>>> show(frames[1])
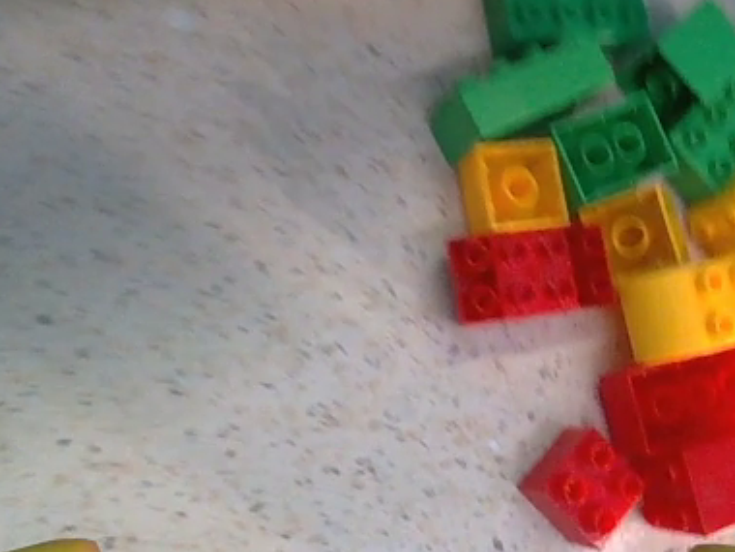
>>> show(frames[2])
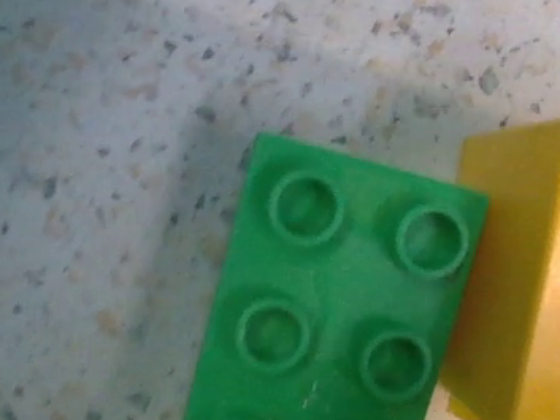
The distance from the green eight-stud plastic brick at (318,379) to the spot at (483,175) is 3.8 centimeters.
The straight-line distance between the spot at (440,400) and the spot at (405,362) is 2.7 centimeters.
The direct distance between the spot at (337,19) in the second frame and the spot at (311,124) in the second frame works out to 1.6 centimeters.
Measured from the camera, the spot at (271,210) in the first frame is 27.3 centimeters away.
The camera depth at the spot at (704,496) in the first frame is 26.1 centimeters.
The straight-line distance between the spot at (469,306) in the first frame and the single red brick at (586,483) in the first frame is 7.5 centimeters.
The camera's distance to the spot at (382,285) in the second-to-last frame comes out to 27.8 centimeters.
